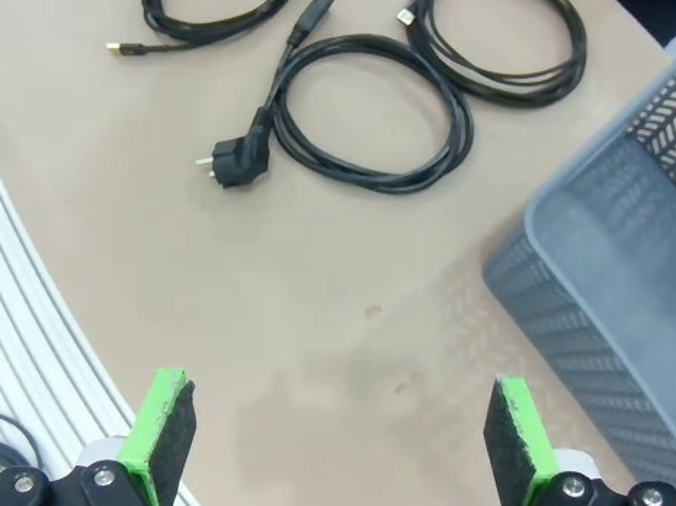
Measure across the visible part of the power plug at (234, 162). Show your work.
Actual span ≈ 5.3 cm
Endpoints: (214, 179), (269, 135)
Span in pixels = sqrt((269 - 214)^2 + (179 - 135)^2) = 70 px
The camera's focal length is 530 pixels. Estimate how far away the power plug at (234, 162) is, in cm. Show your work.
Depth = focal length * actual span / span in pixels = 530 * 5.3 / 70 = 40.1 cm
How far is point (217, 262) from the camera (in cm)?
39.4
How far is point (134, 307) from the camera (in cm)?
38.6
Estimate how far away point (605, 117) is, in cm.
42.1
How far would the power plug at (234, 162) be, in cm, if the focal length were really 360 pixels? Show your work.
Depth = focal length * actual span / span in pixels = 360 * 5.3 / 70 = 27.3 cm
